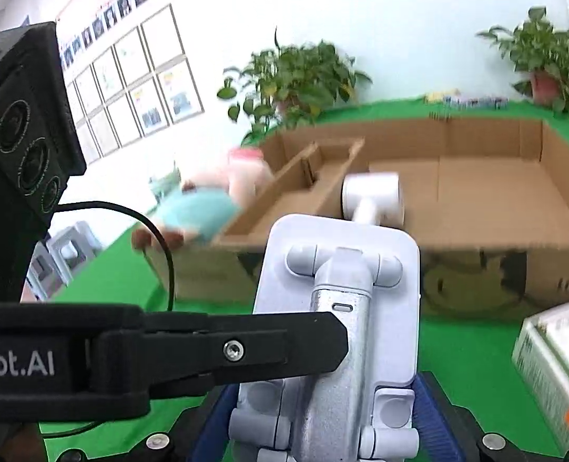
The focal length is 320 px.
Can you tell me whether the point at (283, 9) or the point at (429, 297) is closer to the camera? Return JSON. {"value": "point at (429, 297)"}
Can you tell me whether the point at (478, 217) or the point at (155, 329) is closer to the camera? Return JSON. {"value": "point at (155, 329)"}
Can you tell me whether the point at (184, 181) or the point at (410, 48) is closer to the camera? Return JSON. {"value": "point at (184, 181)"}
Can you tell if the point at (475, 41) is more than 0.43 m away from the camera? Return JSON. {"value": true}
